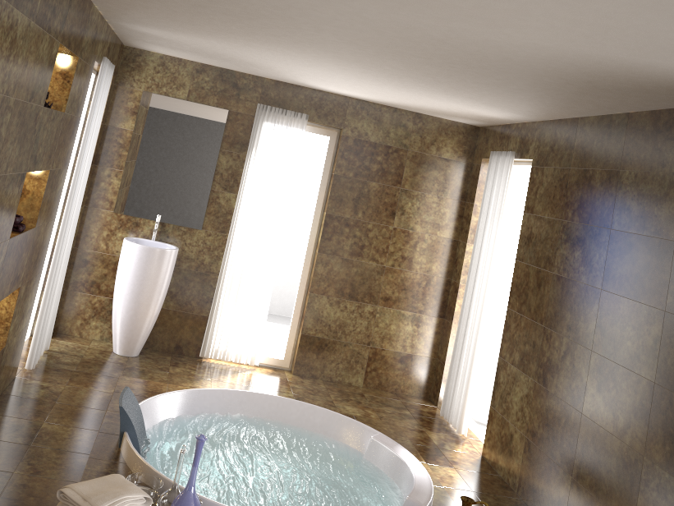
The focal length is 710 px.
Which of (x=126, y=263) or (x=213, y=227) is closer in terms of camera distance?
(x=126, y=263)

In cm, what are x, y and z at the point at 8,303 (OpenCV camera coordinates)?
(-197, 30, 436)

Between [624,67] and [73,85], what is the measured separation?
317cm

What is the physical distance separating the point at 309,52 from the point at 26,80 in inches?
73.1

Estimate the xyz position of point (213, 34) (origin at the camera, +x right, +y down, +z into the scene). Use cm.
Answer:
(-81, -142, 449)

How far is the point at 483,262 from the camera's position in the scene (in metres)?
6.02

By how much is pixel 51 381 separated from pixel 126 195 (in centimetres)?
169

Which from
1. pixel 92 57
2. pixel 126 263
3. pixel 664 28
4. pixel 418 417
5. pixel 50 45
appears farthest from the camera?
pixel 418 417

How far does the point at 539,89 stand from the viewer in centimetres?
413

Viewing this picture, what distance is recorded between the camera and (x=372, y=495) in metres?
4.34

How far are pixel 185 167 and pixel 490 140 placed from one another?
2.71 metres

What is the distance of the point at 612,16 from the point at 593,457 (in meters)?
2.71

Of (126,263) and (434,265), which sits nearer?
(126,263)

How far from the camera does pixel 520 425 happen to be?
17.0 feet

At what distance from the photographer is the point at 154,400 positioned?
4.61m

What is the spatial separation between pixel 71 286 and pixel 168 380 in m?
1.27

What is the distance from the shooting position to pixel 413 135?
6.52m

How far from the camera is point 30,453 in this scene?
401cm

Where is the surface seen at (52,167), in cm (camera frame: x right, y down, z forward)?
(-176, -52, 435)

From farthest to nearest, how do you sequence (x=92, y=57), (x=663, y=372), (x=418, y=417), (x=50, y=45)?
1. (x=418, y=417)
2. (x=92, y=57)
3. (x=663, y=372)
4. (x=50, y=45)

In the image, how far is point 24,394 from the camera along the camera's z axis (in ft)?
15.6

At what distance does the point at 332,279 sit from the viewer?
6.56 meters

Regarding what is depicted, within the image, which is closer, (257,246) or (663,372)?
(663,372)
